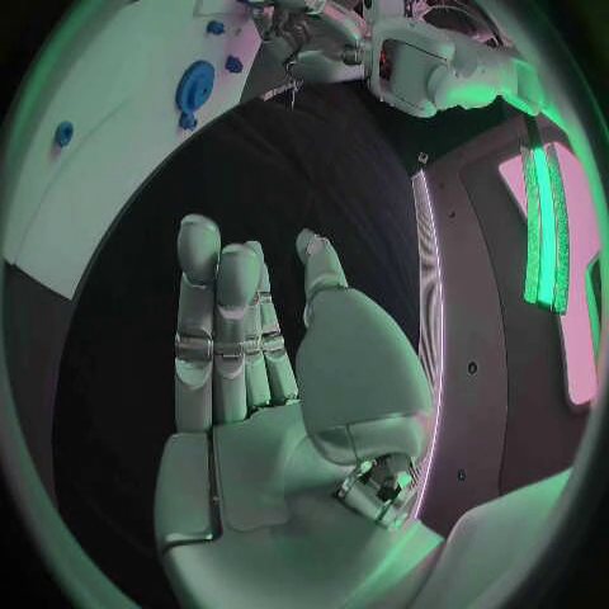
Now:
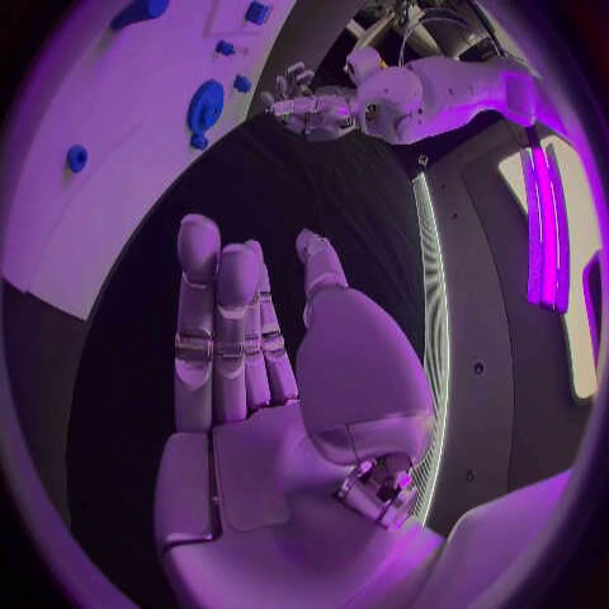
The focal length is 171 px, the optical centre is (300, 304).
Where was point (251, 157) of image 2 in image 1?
[248, 146]
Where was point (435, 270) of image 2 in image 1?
[432, 270]
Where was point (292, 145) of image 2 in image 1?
[290, 136]
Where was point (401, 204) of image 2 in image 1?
[399, 202]
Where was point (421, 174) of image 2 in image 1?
[421, 172]
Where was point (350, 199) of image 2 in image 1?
[348, 193]
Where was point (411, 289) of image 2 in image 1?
[409, 290]
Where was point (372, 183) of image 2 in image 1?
[370, 178]
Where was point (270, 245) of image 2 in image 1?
[264, 235]
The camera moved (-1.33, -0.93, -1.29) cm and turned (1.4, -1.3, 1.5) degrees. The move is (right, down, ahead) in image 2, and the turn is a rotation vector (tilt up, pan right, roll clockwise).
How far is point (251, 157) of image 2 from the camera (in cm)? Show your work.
In image 1: (248, 146)
Lens distortion: too large to triangulate
Depth by eye ≈ 68.9 cm
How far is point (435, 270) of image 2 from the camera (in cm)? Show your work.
In image 1: (432, 270)
Lens distortion: too large to triangulate
Depth by eye ≈ 164.8 cm
